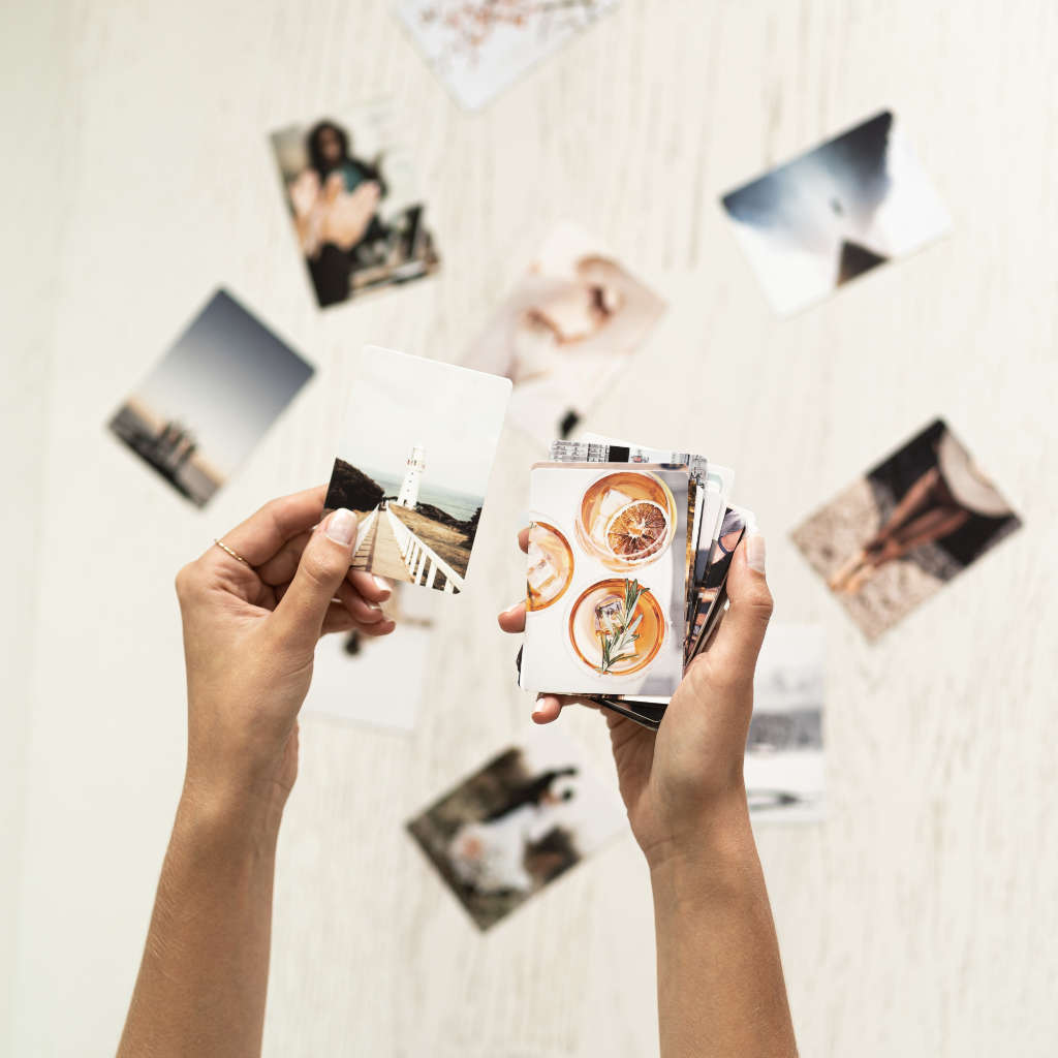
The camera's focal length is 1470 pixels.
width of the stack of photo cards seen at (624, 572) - 8.7 centimeters
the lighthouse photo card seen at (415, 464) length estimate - 10.1 centimeters
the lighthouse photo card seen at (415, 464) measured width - 6.9 centimeters
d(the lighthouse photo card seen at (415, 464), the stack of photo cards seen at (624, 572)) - 10.6 centimeters
